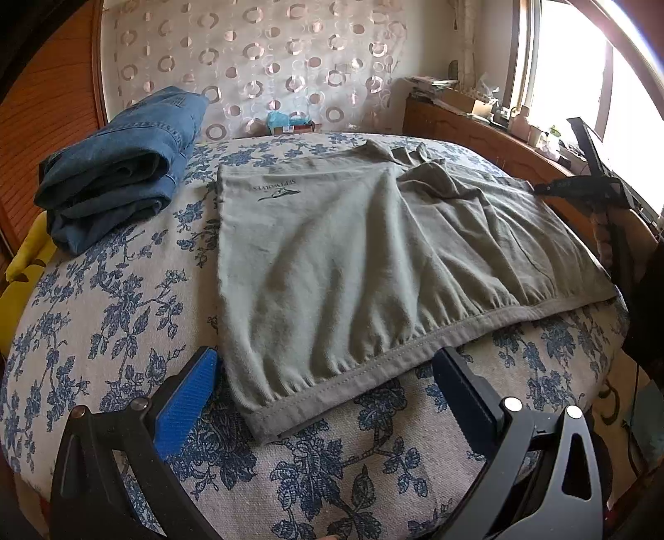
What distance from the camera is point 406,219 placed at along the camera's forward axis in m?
0.19

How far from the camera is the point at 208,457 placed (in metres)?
0.08

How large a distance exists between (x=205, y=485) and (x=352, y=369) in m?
0.08

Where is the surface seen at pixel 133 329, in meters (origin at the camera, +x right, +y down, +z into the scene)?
(-0.114, 0.029, 0.119)

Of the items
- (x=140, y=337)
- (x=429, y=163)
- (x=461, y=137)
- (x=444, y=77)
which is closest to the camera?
(x=140, y=337)

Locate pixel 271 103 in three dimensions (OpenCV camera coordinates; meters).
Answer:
(-0.412, -1.346, 1.588)

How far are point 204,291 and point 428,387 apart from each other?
5.31 inches

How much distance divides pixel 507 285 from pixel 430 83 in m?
2.10

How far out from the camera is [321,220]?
0.599 ft

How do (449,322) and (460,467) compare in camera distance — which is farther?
(449,322)

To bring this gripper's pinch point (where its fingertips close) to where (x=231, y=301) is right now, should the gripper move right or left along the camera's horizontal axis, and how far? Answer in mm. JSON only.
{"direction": "left", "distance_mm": 50}

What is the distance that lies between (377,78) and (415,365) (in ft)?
7.33

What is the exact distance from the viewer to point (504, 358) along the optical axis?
0.390ft

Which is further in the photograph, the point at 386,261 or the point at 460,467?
the point at 386,261

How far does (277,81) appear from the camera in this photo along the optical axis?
1474 mm

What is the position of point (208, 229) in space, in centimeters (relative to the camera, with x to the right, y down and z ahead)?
(-9.2, -4.0, 18.5)

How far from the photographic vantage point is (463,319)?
12.7 centimetres

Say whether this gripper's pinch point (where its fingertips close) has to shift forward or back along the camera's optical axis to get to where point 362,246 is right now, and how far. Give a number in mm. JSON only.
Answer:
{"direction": "forward", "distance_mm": 35}

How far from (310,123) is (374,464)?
203.3cm

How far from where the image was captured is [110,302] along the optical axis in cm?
12.9

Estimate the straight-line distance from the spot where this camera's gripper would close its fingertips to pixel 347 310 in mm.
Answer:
22

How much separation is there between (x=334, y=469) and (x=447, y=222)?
7.85 inches

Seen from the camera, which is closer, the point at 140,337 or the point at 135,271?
the point at 140,337

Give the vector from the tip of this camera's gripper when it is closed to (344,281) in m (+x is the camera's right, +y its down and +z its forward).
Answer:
(0.011, -0.034, 0.013)

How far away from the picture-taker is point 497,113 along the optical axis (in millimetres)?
1227

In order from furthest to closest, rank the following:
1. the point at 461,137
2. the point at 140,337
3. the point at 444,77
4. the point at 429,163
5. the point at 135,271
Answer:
the point at 444,77 → the point at 461,137 → the point at 429,163 → the point at 135,271 → the point at 140,337

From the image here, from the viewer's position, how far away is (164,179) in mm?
191
